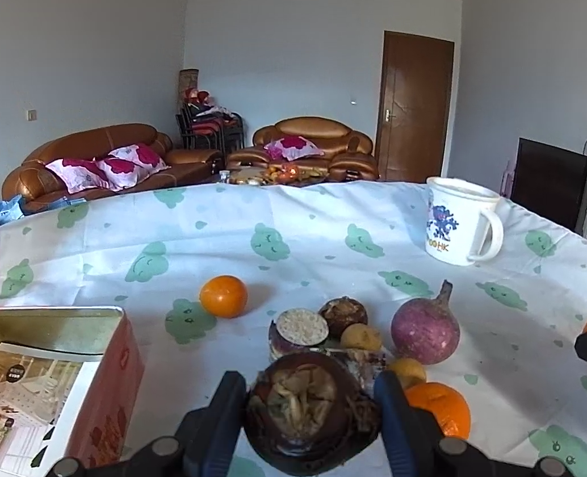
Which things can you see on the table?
I can see a white mug, two orange fruits, a purple onion, an open box and several round brown items on a patterned tablecloth.
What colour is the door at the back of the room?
The door is brown.
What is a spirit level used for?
A spirit level is used to check whether a surface is perfectly horizontal or vertical.
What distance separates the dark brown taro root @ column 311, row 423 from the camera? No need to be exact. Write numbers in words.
Nine centimetres
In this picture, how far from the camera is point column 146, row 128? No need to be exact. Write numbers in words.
Three hundred thirty-four centimetres
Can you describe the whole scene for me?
A table covered with a patterned cloth holds a mug, an open box and a group of fruits and vegetables, with a dark round object close to my gripper. Behind it is a living area with brown sofas and patterned pink and white cushions. There is also a closed brown door and a dark screen off to the right.
